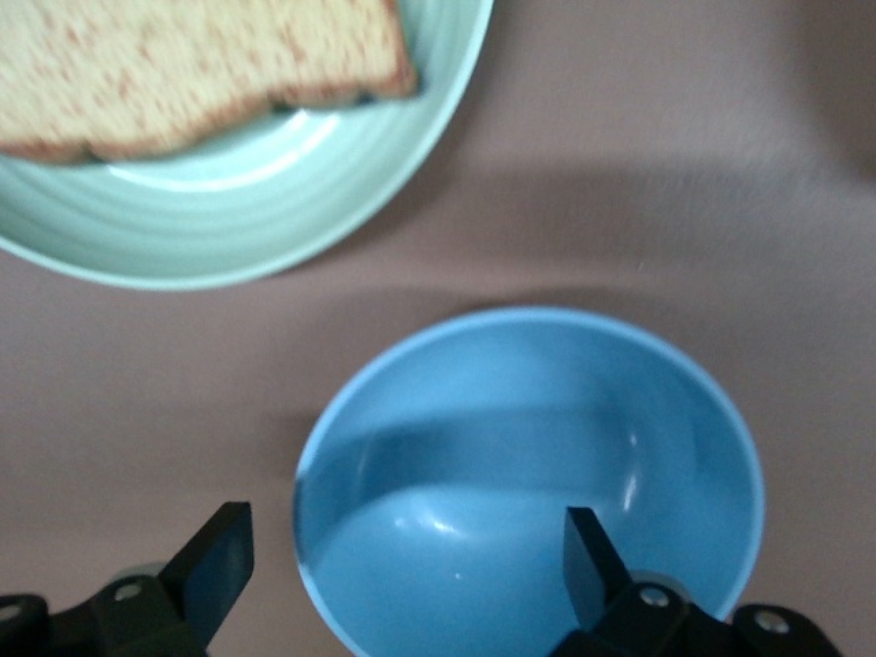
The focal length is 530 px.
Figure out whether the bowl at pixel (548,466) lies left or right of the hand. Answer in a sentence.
Relative to my fingers, the bowl at pixel (548,466) is on my right.
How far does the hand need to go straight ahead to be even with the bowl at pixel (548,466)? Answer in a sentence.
The forward offset of the bowl at pixel (548,466) from the gripper's fingertips along the approach axis is 0.035 metres.
